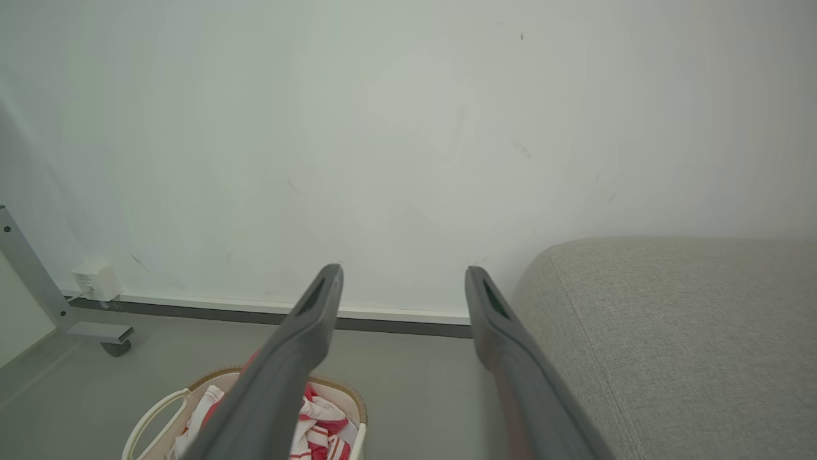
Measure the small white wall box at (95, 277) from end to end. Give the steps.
Actual size ≈ 11.7 cm
Opposite edges: (86, 261), (108, 300)
Size in the image = √((108 − 86)² + (300 − 261)²) = 45 px
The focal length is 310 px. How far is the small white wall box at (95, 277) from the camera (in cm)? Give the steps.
Depth = focal length × actual size / size in the image = 310 × 11.7 / 45 = 80.6 cm
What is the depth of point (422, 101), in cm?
50.4
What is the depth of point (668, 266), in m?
0.34
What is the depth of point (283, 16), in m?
0.47
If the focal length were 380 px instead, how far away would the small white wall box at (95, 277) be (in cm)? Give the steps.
Depth = focal length × actual size / size in the image = 380 × 11.7 / 45 = 98.8 cm
